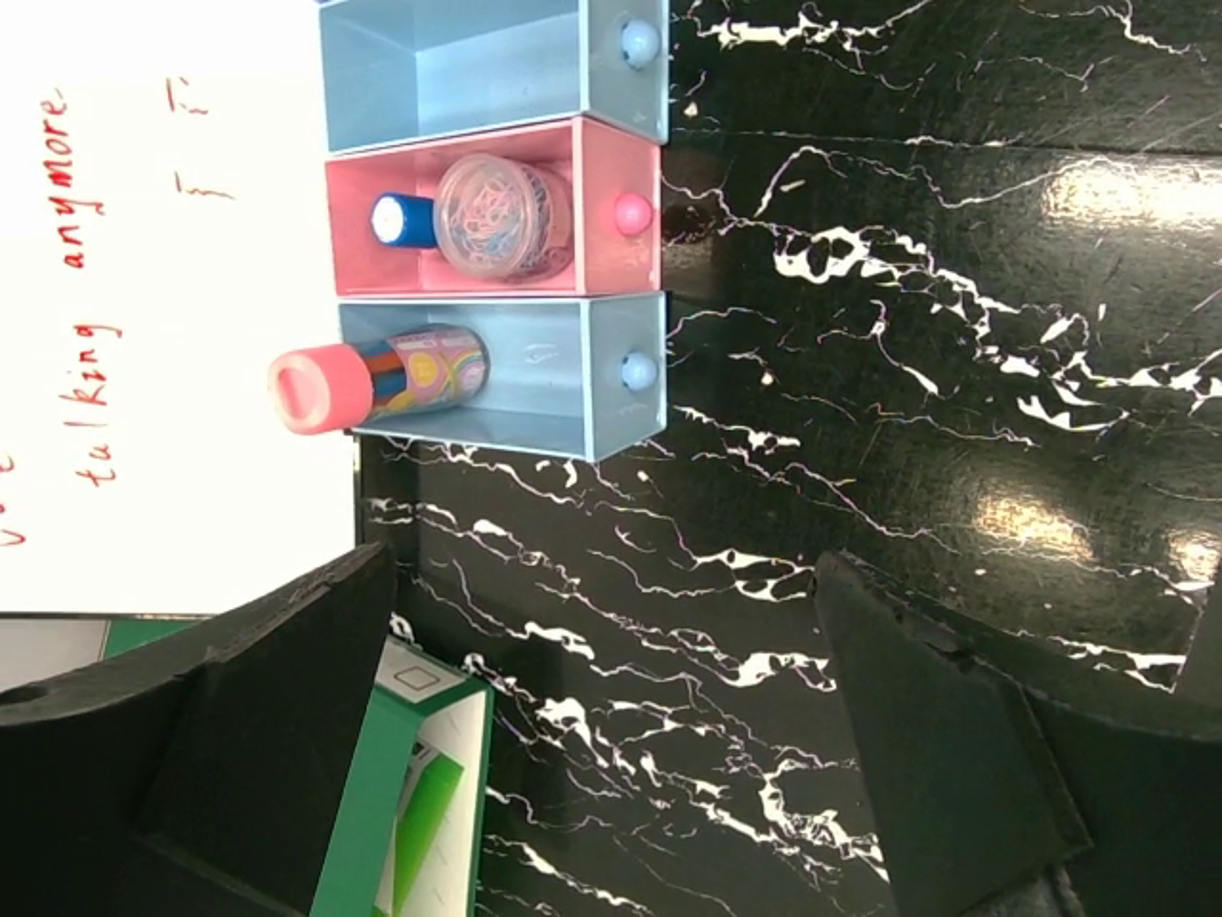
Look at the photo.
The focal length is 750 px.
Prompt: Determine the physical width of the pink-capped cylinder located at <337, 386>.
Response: It's about 3.9 centimeters across.

